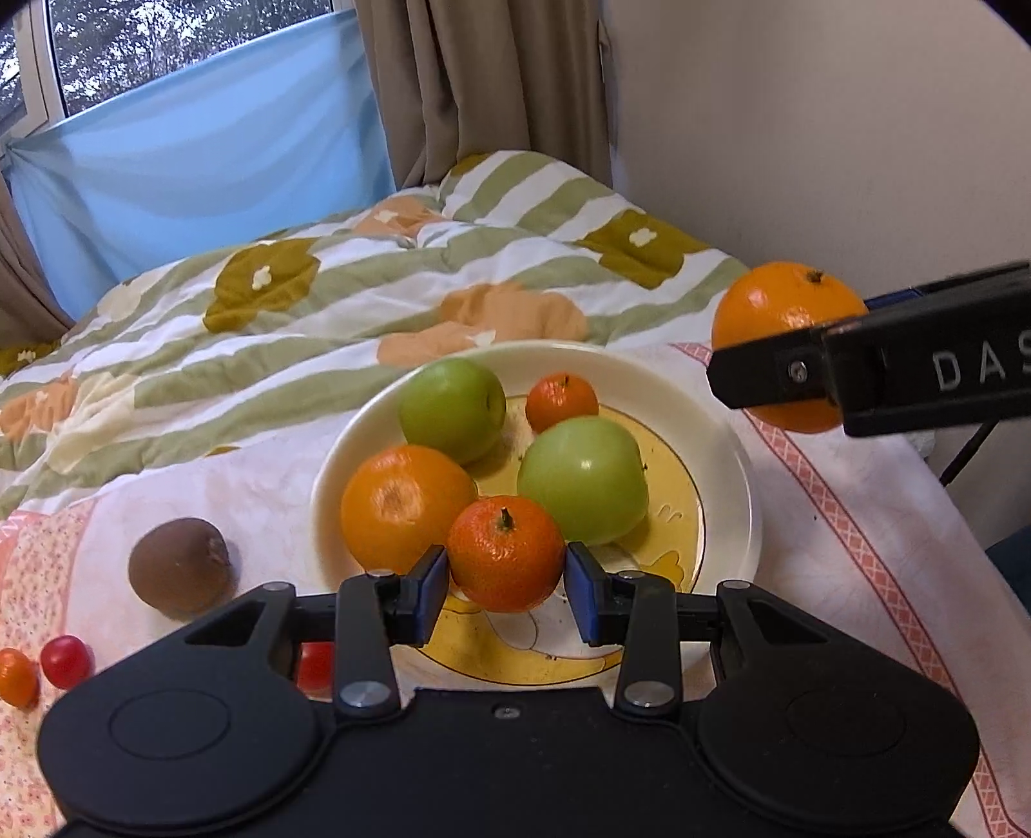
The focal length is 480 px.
Someone named the side of the mandarin at (506, 555) that the brown kiwi is on and got it wrong. Which side did they name, right or left? Return JSON.
=> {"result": "right"}
Putting the mandarin at (506, 555) into the spot the brown kiwi currently occupies means moving it which way in the image, left or right? Return JSON.
=> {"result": "left"}
If I flick the pale cloth at (838, 516) sideways toward whichever left-or-right border of the image is farthest, does it go right or left? Return JSON.
=> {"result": "left"}
